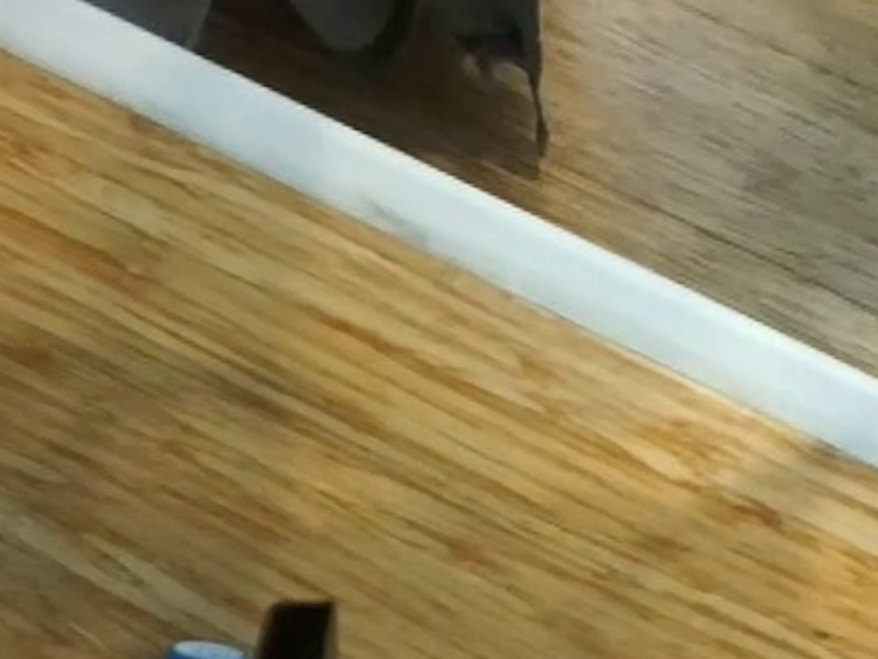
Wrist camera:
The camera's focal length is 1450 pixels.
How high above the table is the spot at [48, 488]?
~0.0 centimetres.
